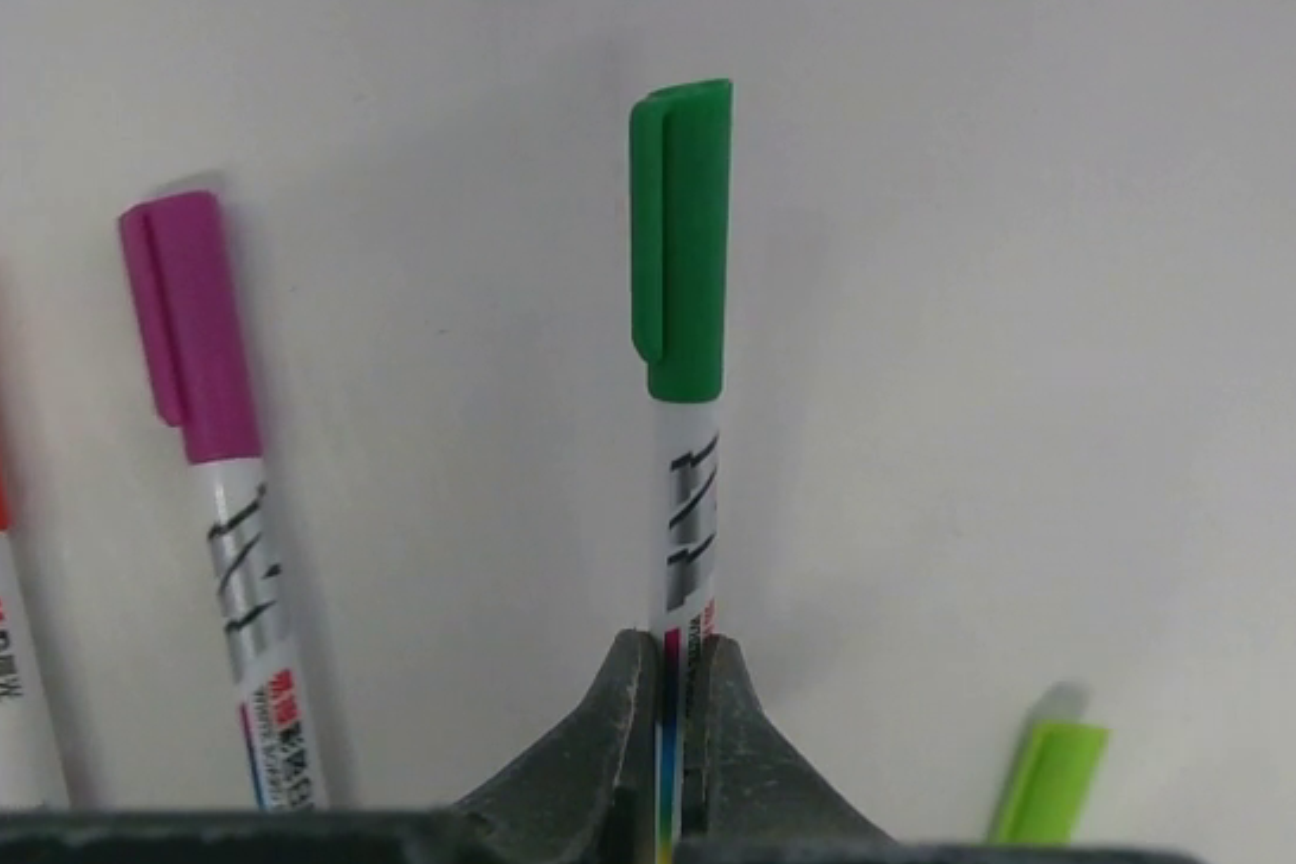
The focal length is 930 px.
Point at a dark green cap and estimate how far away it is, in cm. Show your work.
Pixel: (677, 124)
Opposite edges: (680, 86), (680, 402)
Apparent size = 402 - 86 = 316 px
True size ≈ 3.9 cm
Distance from the camera = focal length × true size / apparent size = 930 × 3.9 / 316 = 11.5 cm
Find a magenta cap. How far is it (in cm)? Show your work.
Pixel: (172, 236)
Opposite edges: (166, 198), (211, 458)
Apparent size = √((211 - 166)² + (458 - 198)²) = 264 px
True size ≈ 3.9 cm
Distance from the camera = focal length × true size / apparent size = 930 × 3.9 / 264 = 13.7 cm
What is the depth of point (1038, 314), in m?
0.195
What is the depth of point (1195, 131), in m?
0.208
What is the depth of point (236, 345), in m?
0.144
